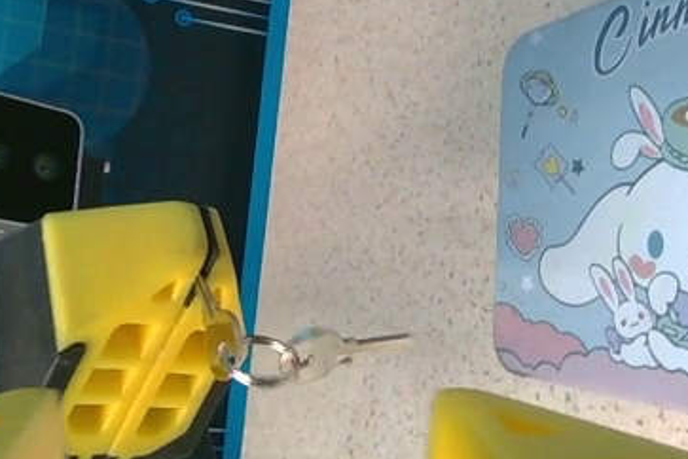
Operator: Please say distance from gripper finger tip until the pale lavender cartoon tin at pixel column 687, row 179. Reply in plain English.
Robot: It's 18 centimetres.
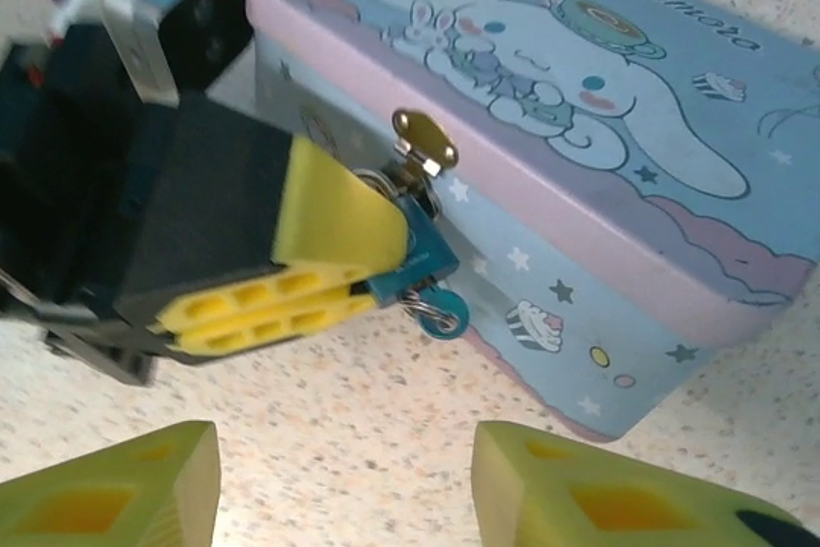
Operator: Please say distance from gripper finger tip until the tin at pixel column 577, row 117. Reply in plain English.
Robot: It's 10 centimetres.
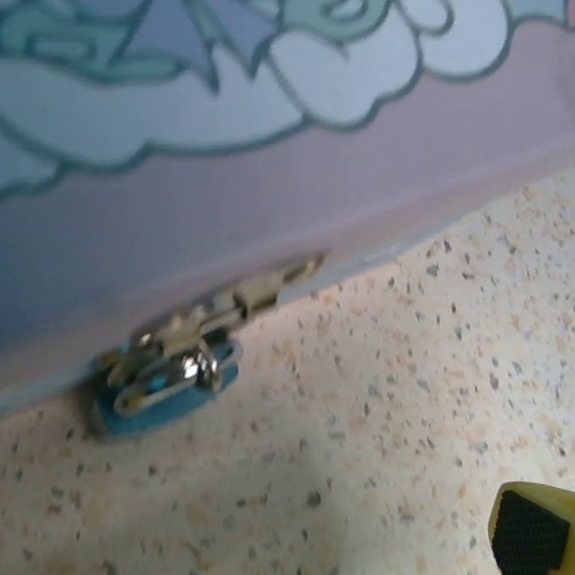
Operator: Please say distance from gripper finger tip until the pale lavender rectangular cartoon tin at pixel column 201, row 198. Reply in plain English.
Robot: It's 7 centimetres.
